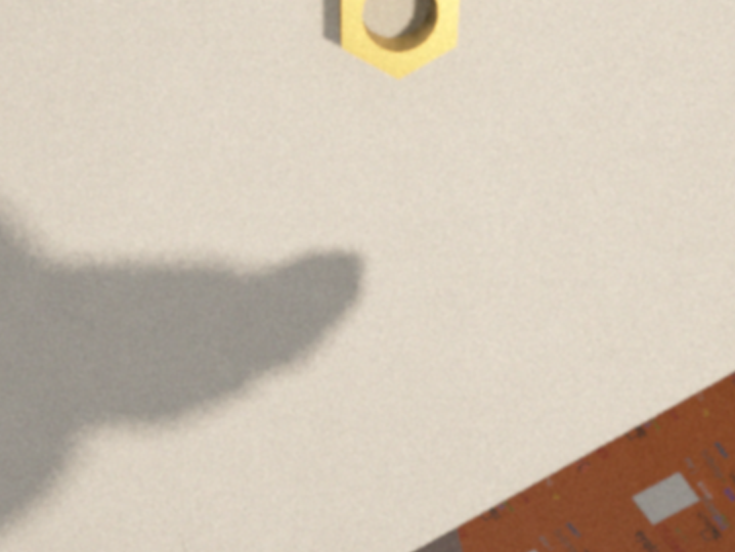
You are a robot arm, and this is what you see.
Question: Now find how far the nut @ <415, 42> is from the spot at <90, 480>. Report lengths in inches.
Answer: 4.8 inches.

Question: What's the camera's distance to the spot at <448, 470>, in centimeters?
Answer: 22.1 centimeters.

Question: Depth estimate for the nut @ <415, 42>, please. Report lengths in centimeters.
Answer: 16.8 centimeters.

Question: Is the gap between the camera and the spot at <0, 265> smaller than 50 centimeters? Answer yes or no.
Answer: Yes.

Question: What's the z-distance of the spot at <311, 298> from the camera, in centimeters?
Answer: 19.7 centimeters.

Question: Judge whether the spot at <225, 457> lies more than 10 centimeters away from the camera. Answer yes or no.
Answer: Yes.

